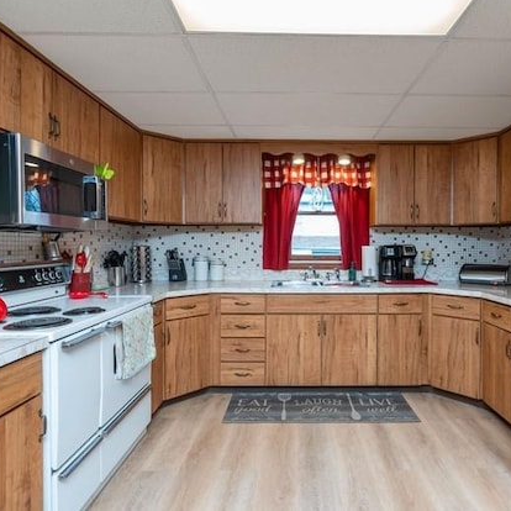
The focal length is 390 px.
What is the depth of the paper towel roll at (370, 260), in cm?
350.6
